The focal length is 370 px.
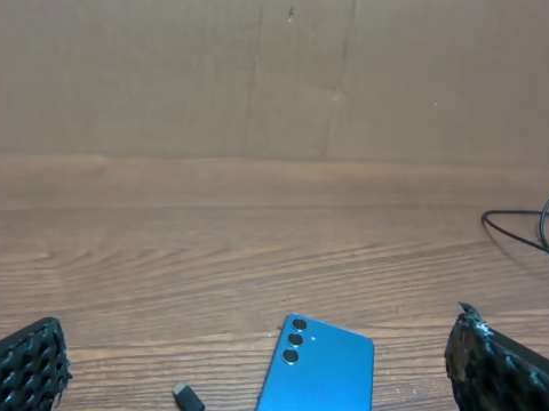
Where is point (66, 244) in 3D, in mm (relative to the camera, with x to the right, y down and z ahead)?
(-214, 41, 366)

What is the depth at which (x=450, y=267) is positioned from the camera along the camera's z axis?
44.0 cm

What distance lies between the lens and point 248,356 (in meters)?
0.289

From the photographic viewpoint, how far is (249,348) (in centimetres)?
29.6

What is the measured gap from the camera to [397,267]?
424mm

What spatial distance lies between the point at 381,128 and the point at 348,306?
1.368 feet

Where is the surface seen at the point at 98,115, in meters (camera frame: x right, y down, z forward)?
(-0.264, -0.135, 0.540)

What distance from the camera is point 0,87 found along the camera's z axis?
0.487 m

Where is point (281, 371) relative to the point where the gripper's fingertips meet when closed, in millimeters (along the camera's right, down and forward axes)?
(14, 88, 178)

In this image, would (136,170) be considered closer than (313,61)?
Yes

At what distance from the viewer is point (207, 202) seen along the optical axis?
48.4 centimetres

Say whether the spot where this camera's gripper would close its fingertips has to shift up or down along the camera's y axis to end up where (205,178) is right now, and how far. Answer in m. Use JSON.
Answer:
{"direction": "up", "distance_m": 0.073}

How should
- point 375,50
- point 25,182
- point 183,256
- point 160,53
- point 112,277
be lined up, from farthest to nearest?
point 375,50 → point 160,53 → point 25,182 → point 183,256 → point 112,277

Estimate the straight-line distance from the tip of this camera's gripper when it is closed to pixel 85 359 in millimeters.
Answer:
226

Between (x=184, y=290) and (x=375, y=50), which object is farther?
(x=375, y=50)

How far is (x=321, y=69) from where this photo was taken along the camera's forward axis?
60.1 centimetres

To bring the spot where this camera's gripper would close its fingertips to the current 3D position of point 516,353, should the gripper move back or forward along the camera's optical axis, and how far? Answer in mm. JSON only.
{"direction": "back", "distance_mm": 19}

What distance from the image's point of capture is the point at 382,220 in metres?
0.511

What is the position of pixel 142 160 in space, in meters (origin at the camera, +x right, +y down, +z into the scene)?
(-0.207, -0.071, 0.567)

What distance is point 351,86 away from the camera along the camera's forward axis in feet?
2.060

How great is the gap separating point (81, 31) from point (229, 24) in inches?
8.03

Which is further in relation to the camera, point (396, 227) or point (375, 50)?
point (375, 50)

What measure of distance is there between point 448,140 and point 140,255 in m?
0.616

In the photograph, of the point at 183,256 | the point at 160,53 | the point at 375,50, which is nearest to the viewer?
the point at 183,256

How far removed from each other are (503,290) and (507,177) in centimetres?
39.0

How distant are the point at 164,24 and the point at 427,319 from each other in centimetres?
49.2

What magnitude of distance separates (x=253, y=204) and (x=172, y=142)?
0.194 m
